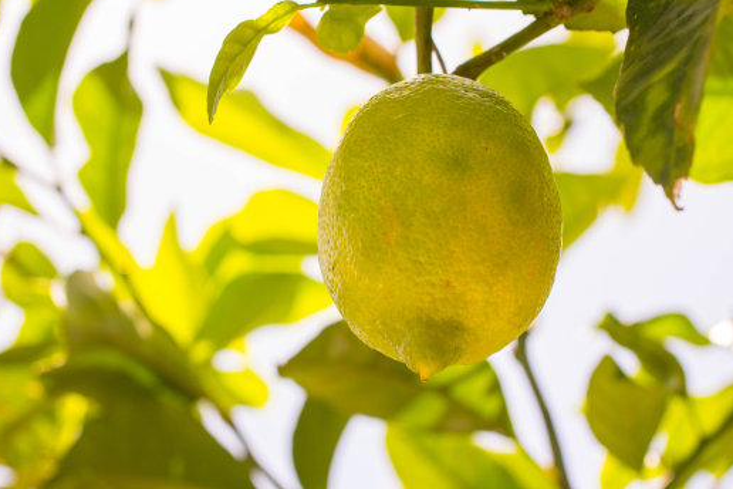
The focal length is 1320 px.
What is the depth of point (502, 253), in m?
0.317
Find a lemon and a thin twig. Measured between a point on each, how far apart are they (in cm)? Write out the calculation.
Lemon: at (438, 222), depth ~ 31.7 cm
Thin twig: at (432, 2), depth ~ 33.6 cm
Gap in the image plane ~ 5.6 cm
Depth gap = 33.6 - 31.7 = 1.9 cm
Distance = sqrt(gap in the image plane**2 + depth gap**2) = sqrt(5.6**2 + 1.9**2) = 5.9 cm
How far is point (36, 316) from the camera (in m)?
0.702
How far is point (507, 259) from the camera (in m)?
0.318
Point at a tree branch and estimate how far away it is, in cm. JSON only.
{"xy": [564, 10], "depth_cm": 34.0}
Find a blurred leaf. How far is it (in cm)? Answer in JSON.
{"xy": [395, 385], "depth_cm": 50.5}
